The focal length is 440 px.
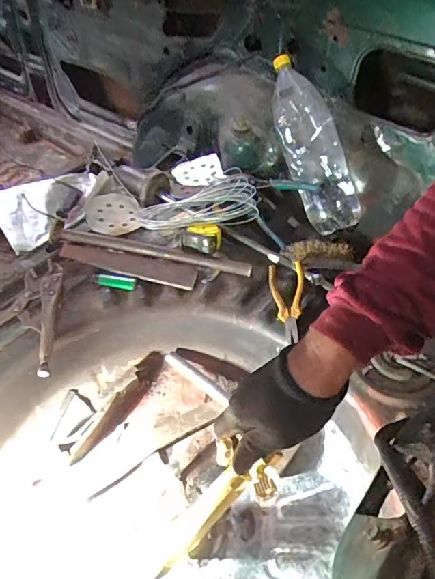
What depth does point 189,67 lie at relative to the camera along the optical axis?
3.419 ft

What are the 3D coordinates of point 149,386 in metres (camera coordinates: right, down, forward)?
(-0.124, 0.179, 0.814)

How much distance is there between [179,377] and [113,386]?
0.12 m

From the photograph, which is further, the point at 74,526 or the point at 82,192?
the point at 82,192

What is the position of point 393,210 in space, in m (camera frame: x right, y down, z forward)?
(0.346, -0.155, 0.868)

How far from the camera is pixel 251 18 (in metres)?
0.88

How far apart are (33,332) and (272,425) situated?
0.48m

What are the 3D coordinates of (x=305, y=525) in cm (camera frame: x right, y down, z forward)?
(13.3, 35.7, 66.9)

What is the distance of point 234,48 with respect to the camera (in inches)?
37.05

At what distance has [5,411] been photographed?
70.4 centimetres

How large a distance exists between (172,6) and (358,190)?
0.64 m

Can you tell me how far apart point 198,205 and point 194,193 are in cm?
3.6

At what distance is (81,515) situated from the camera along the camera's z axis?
0.67 metres

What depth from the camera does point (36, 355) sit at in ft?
2.37

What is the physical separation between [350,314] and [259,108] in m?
0.62

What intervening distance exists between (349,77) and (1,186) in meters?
1.44

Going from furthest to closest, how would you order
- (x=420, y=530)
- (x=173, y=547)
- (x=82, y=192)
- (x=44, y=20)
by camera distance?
(x=44, y=20) → (x=82, y=192) → (x=173, y=547) → (x=420, y=530)

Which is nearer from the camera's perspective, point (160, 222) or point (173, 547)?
point (173, 547)

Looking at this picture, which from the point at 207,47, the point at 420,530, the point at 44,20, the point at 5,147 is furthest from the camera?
the point at 5,147

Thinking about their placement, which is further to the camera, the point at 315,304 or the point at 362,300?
the point at 315,304

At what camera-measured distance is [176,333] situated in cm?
79.5

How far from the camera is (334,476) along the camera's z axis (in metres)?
0.71

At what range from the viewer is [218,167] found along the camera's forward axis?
3.114ft
